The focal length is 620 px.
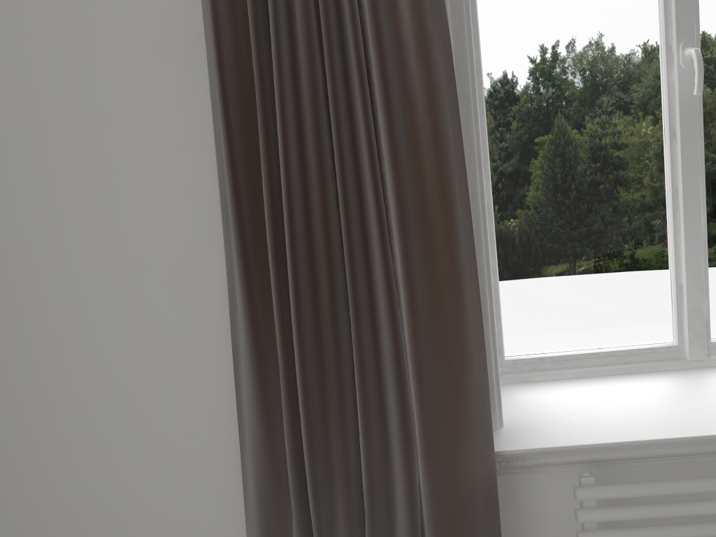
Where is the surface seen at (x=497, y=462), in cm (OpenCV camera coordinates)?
(30, 41, 132)

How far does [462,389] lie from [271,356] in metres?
0.38

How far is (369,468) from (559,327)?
2.38 feet

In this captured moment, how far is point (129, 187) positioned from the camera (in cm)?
132

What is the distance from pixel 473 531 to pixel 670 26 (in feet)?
4.20

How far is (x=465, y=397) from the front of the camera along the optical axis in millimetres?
1197

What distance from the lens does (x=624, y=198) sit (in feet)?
5.30

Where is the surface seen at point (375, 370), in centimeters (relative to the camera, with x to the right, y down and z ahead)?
(4, 20, 122)

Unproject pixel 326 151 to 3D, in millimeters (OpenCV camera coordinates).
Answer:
(-60, -220, 1166)

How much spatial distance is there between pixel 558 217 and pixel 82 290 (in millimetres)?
1176

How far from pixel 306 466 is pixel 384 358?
27 centimetres

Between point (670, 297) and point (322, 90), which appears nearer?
point (322, 90)

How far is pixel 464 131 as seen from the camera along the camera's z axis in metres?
1.29

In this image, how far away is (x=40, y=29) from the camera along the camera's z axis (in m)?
1.29

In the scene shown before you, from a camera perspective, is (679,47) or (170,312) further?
(679,47)

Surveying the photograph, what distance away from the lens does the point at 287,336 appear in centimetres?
122

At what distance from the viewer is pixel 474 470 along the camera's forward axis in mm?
1214

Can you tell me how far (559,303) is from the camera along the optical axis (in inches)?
65.4

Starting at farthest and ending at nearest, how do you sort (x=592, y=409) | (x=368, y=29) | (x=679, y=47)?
(x=679, y=47), (x=592, y=409), (x=368, y=29)

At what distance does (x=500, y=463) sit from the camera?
1.32m

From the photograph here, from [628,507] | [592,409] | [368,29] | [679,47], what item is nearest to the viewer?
[368,29]

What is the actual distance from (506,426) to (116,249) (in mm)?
940

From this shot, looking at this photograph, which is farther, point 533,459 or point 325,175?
point 533,459
